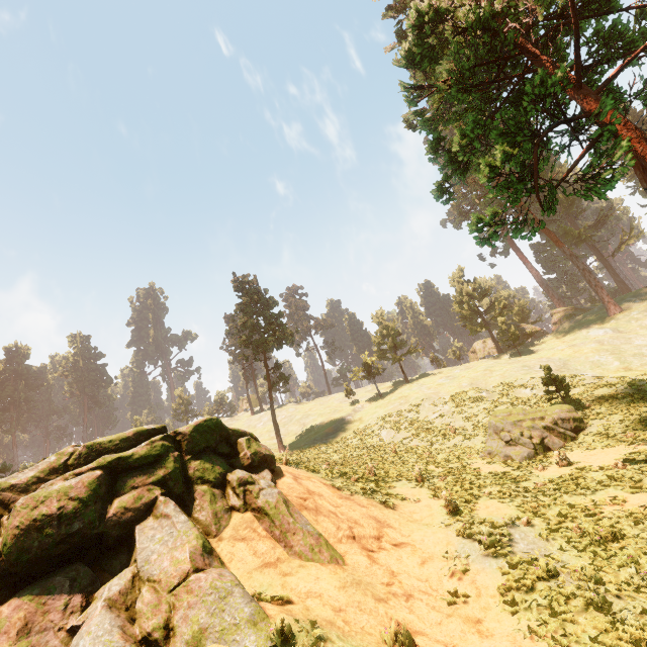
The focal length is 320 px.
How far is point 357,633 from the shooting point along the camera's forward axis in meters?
7.11

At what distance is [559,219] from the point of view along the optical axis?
6862 cm

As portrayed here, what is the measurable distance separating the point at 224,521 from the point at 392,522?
624 cm

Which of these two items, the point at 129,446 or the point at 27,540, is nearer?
the point at 27,540

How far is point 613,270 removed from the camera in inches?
2502

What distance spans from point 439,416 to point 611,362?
61.1 feet

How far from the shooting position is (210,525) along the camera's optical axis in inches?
392

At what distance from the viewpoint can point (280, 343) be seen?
40062mm

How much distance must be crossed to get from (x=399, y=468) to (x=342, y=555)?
10.9 m

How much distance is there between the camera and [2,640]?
7035 mm

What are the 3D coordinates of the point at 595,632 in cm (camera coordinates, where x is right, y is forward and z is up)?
(573, 681, -650)

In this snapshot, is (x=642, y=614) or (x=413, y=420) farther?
(x=413, y=420)

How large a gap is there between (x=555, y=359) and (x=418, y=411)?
1793 cm

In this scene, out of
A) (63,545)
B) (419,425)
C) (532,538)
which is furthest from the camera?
(419,425)

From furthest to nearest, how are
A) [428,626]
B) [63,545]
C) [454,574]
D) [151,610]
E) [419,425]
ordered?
[419,425], [454,574], [63,545], [428,626], [151,610]

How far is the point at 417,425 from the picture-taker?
1252 inches

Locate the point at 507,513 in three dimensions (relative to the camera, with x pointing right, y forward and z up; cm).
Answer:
(690, 1210, -709)

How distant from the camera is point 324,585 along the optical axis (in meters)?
8.45

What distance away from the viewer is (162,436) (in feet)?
36.0

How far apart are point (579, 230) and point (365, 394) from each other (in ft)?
167

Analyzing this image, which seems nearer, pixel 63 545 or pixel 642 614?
pixel 642 614

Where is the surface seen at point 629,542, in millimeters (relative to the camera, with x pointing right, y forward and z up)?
(8936, 9453, -6396)

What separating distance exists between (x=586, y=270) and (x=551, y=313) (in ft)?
59.4
